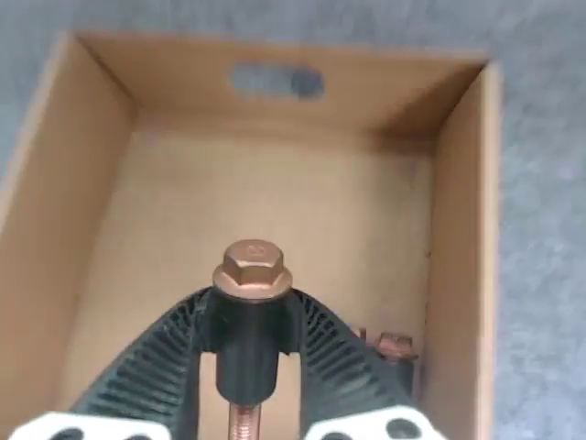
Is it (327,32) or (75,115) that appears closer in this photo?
(75,115)

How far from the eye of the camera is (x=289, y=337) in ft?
0.377

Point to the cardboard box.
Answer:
(457, 230)

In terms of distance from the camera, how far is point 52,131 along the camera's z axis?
0.184 m

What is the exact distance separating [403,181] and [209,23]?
0.163 m

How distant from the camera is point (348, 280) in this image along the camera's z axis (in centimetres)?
20.9

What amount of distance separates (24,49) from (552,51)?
341 millimetres

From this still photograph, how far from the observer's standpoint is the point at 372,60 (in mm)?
174

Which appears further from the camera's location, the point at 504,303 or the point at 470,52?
the point at 470,52

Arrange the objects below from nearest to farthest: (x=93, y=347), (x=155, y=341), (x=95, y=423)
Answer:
(x=95, y=423), (x=155, y=341), (x=93, y=347)

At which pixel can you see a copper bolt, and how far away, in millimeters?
(254, 268), 107 millimeters

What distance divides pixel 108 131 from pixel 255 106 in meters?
0.080

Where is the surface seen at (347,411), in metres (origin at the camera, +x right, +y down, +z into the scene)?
(0.009, 0.037, 0.081)

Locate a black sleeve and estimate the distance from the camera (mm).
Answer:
(248, 358), 115 mm

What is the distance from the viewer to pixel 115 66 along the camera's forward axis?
20.9 cm

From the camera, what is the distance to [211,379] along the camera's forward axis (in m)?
0.207

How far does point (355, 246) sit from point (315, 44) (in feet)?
0.427

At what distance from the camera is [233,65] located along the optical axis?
19.3 cm

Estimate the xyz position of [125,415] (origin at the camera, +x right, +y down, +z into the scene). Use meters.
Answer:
(-0.032, 0.036, 0.077)

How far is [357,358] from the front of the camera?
95 mm
